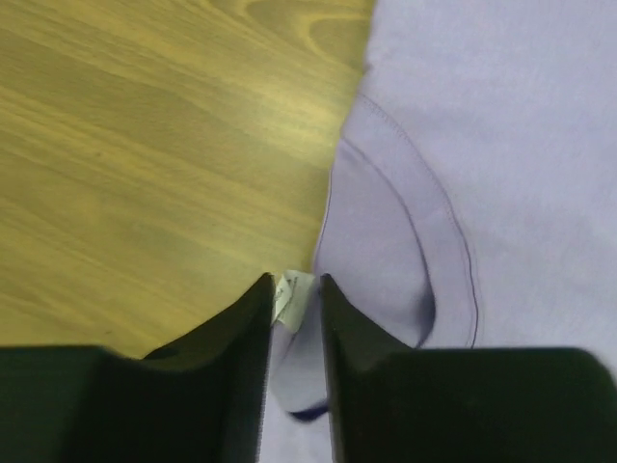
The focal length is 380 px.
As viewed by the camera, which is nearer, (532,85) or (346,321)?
(346,321)

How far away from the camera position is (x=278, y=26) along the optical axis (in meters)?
0.197

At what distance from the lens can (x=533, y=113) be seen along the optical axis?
0.614 ft

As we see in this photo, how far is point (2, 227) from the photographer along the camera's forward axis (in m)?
0.240

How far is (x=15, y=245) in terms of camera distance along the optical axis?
241 mm

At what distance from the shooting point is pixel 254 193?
8.42 inches

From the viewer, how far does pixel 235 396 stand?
8.1 centimetres

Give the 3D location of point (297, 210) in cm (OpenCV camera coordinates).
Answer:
(-0.8, -1.5, 21.2)

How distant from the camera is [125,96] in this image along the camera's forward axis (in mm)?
215

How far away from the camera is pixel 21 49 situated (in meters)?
0.219

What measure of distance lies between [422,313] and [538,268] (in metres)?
0.065

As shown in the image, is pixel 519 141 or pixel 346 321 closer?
pixel 346 321

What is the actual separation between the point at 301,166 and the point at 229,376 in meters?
0.149

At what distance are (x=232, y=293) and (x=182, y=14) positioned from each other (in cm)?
15.8

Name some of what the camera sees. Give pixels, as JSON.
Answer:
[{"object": "white label", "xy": [290, 290]}]

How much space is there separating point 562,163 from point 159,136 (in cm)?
21.7

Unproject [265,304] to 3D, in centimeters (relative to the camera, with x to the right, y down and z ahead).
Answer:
(-1.5, 2.3, 12.7)
